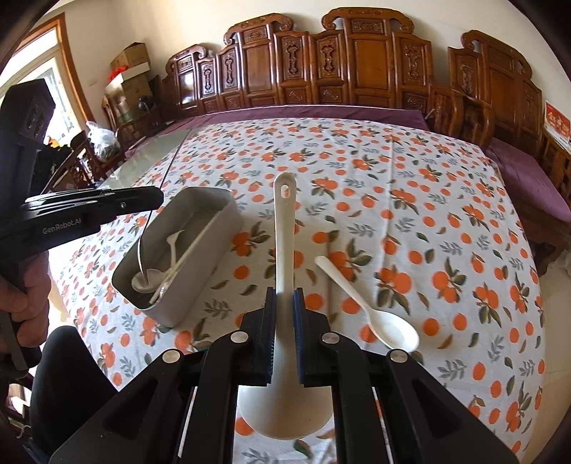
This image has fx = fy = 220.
The estimated depth of the spot at pixel column 461, row 296 from the camera is 0.197 m.
The spot at pixel column 461, row 296 lies at a distance from the spot at pixel column 409, row 306 of about 0.077 m.
From the viewpoint of this photo, the spot at pixel column 247, row 185 is 0.409 m away.
The range from the camera to the spot at pixel column 370, row 335 is 0.199 m.
